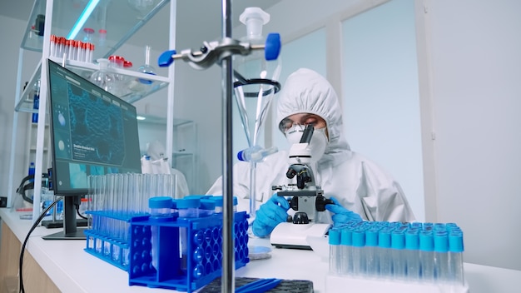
Question: Looking at the test tube with blue cap at column 186, row 212, how wide is it?
Answer: 3.5 cm

Question: Which object, the microscope or the test tube with blue cap at column 186, row 212, has the longer longest side?
Answer: The microscope

Question: Width across the microscope, please.
Answer: 17.0 cm

